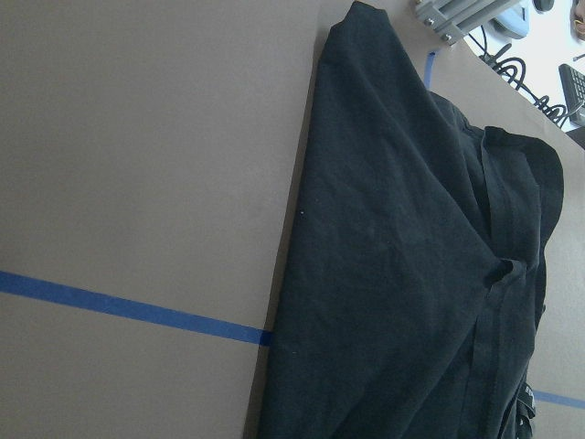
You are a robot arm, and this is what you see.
Query: From where this photo was taken, how far away is pixel (425,101) in m? A rough figure will do.
Result: 0.42
Query: Could you estimate how far pixel (102,376) is from the camera in m? A rough figure will do.
Result: 0.23
Query: Tell me the distance from the viewpoint to pixel (262,303). (in m) A rough figure will do.
Result: 0.29
Query: Is pixel (505,133) set back farther from the camera than pixel (225,16)?
Result: Yes
Query: the depth at pixel (201,151) in m? A rough figure will do.
Result: 0.29
Query: how far away is pixel (529,265) from the camera in this shot
(in m) A rough figure will do.
Result: 0.48
Query: distance from pixel (262,303) to pixel (425,101) in m? A rough figure will do.
Result: 0.26
